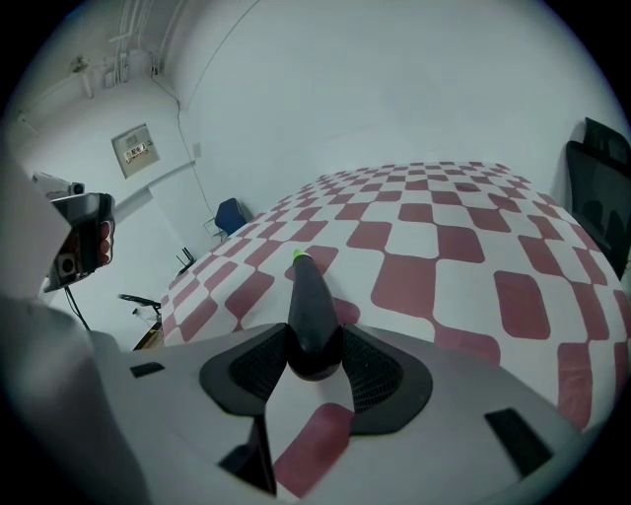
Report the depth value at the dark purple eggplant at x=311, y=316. roughly 3.9 in
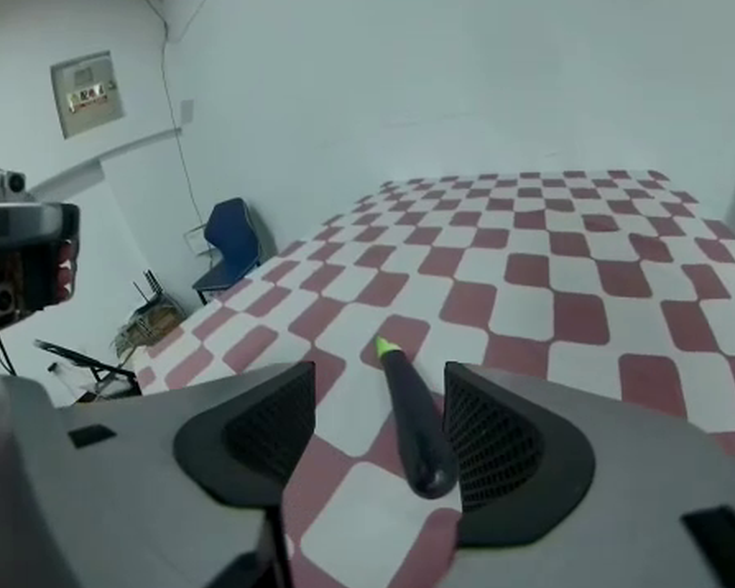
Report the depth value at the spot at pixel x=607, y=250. roughly 11.1 in
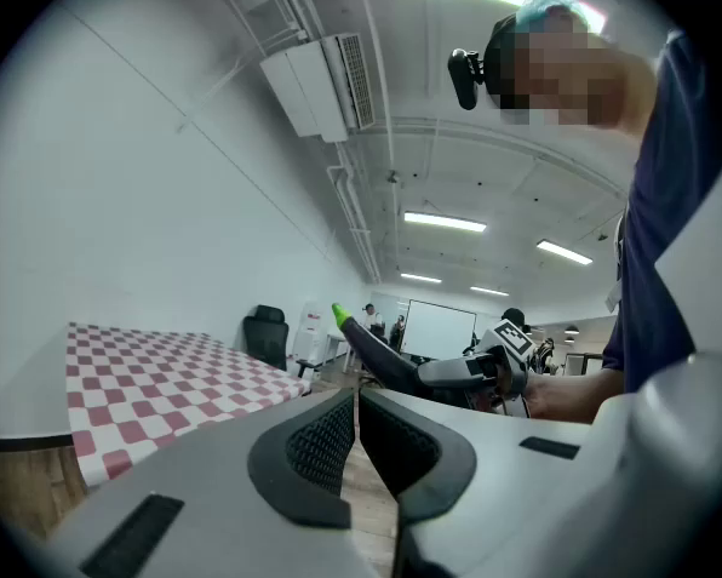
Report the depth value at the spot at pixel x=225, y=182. roughly 43.0 in
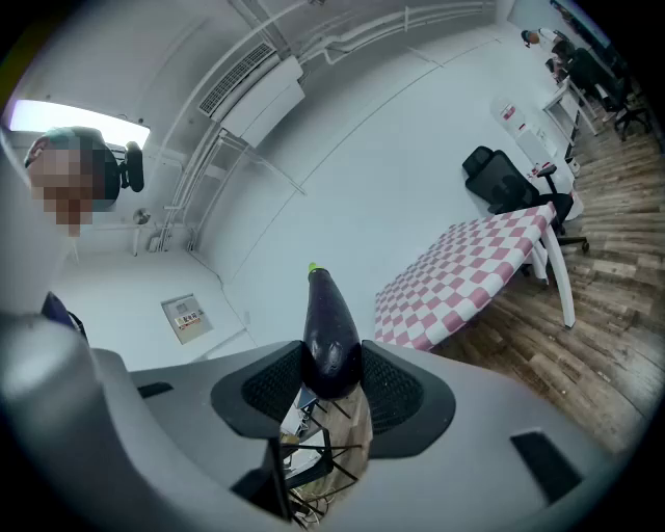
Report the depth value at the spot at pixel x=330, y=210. roughly 57.8 in
